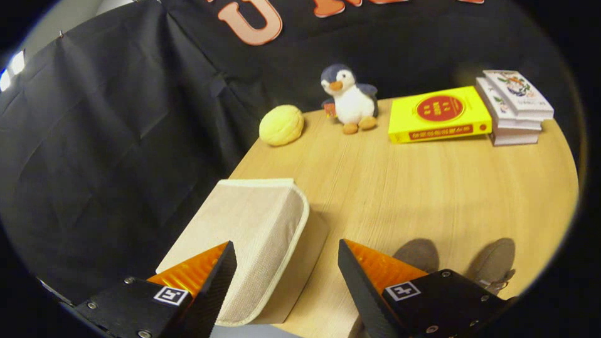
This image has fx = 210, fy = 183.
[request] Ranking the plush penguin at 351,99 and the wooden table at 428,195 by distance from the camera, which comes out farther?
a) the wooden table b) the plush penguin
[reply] b)
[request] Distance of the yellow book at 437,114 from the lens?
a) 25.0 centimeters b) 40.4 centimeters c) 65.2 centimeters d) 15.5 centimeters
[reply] b)
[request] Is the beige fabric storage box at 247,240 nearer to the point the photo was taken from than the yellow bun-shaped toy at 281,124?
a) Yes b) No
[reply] a)
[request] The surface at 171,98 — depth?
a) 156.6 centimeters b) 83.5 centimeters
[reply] b)
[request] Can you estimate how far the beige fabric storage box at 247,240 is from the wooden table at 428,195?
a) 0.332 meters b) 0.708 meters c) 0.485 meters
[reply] a)
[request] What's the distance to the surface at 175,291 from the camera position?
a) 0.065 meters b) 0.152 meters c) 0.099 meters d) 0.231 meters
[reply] a)
